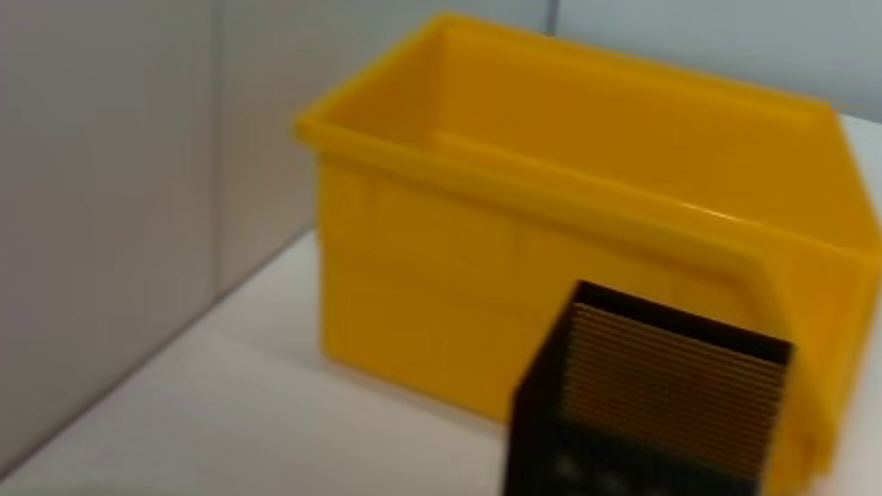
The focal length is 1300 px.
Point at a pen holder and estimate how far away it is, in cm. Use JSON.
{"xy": [647, 462], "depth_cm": 36.7}
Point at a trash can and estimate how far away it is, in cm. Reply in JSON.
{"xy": [591, 205], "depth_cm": 46.4}
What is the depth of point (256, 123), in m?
0.593
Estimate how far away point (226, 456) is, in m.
0.510
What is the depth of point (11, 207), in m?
0.460
